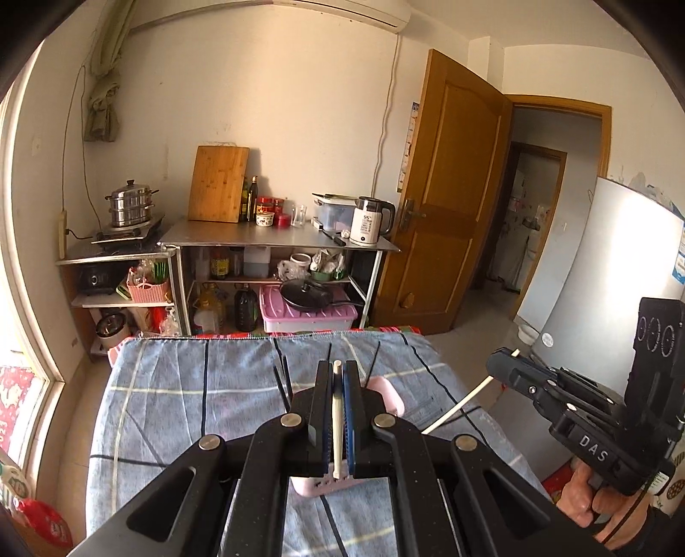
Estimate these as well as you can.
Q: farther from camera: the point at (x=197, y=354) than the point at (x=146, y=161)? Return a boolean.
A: False
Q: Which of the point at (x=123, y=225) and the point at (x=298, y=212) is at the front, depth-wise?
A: The point at (x=123, y=225)
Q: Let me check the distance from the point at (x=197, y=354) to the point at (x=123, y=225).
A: 0.983 meters
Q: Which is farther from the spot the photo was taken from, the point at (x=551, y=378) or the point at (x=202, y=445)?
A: The point at (x=551, y=378)
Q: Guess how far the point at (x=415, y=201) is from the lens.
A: 1.378 meters
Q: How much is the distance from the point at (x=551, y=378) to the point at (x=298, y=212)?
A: 1.529 meters
